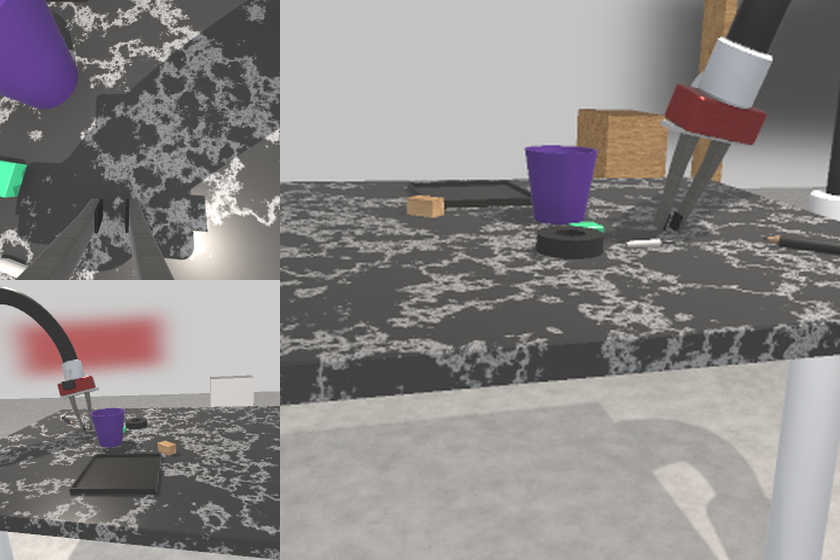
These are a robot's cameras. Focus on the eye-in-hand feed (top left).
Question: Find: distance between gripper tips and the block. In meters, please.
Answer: 0.096m.

